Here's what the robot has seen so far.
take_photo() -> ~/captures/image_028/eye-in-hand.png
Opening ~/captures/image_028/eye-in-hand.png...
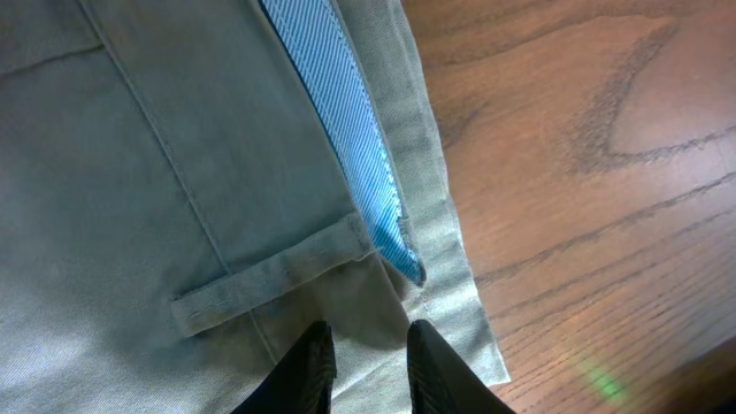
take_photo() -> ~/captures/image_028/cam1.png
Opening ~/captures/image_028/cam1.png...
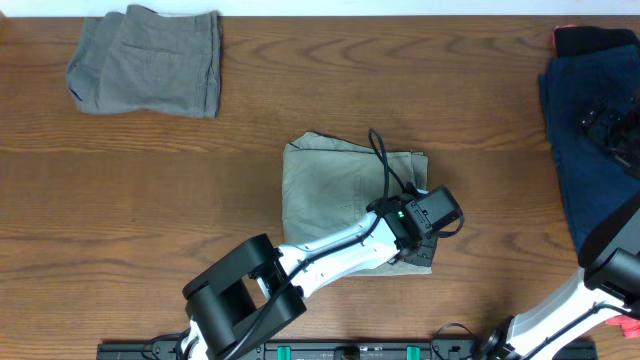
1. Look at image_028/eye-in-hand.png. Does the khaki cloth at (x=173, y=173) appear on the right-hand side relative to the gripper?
No
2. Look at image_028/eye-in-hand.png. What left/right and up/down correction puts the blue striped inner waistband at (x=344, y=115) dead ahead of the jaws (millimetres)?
7 millimeters left; 50 millimeters up
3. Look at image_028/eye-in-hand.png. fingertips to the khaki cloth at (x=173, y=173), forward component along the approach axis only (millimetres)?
Approx. 18 millimeters
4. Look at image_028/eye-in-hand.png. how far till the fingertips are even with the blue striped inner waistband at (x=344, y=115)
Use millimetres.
Approx. 33 millimeters
